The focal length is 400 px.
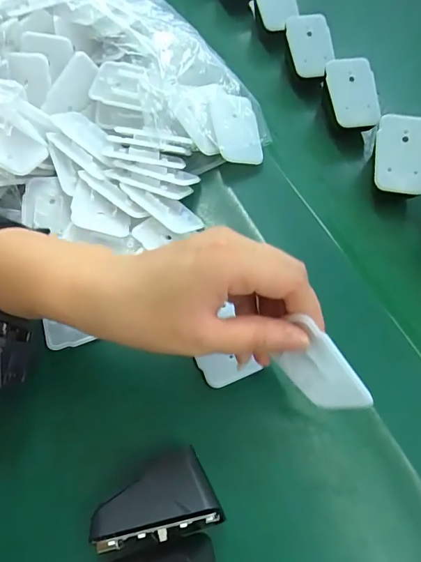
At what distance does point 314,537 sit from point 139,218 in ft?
0.807

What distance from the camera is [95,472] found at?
0.270m

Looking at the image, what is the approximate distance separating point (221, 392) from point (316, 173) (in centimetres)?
22.0

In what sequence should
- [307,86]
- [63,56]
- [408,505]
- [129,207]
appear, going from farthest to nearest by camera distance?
1. [307,86]
2. [63,56]
3. [129,207]
4. [408,505]

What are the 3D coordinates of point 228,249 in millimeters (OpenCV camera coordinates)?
(9, -14, 189)

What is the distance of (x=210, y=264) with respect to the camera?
189mm

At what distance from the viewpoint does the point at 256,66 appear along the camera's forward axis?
0.456m

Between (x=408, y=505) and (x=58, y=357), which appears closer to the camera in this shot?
(x=408, y=505)

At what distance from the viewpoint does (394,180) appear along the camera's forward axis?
12.68 inches

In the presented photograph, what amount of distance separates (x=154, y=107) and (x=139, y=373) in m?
0.206

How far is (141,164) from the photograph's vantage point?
1.081 feet

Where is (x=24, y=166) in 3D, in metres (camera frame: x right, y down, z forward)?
(-0.146, -0.090, 0.318)

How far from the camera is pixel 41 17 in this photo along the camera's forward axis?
0.343 meters

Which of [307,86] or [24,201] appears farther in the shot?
[307,86]

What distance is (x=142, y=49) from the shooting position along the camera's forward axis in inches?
13.66

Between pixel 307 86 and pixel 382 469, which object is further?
pixel 307 86

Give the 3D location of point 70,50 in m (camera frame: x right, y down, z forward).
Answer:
(-0.120, -0.197, 0.347)

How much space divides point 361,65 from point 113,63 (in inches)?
8.67

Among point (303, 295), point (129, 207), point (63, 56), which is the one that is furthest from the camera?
point (63, 56)

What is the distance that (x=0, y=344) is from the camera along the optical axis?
0.739 feet

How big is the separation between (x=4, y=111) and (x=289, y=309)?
0.854 feet

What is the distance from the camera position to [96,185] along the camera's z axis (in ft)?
1.059

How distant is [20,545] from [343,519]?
19.8 cm
